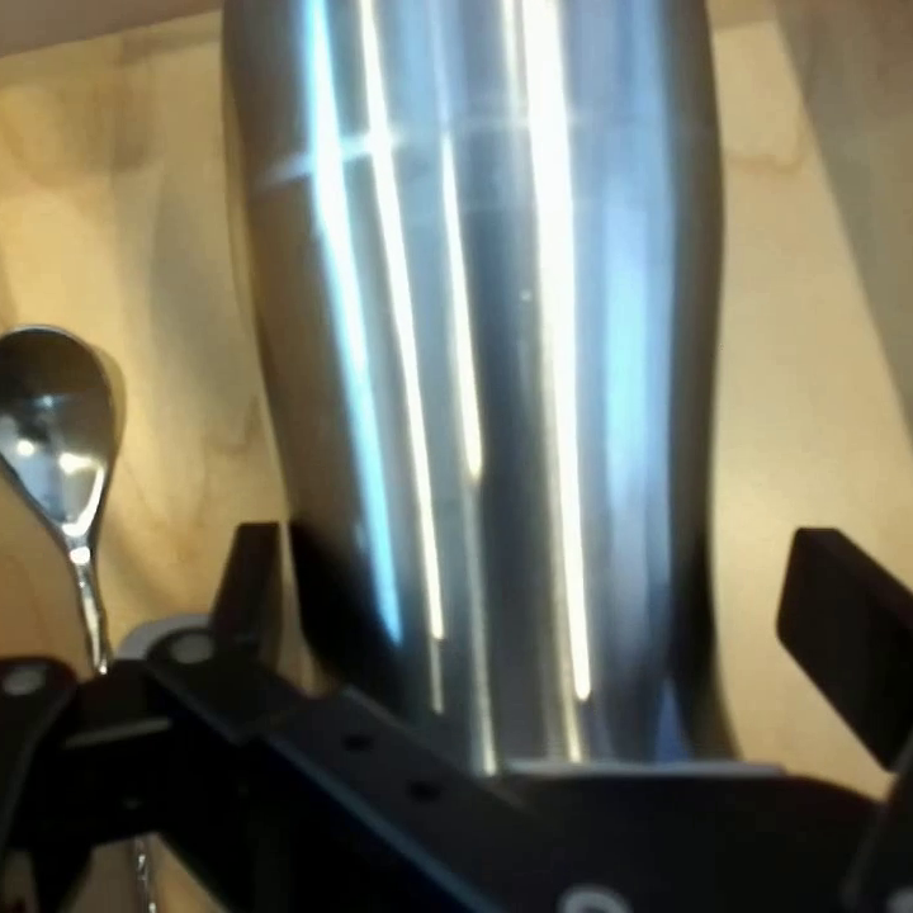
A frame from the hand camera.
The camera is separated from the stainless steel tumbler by 13.1cm.
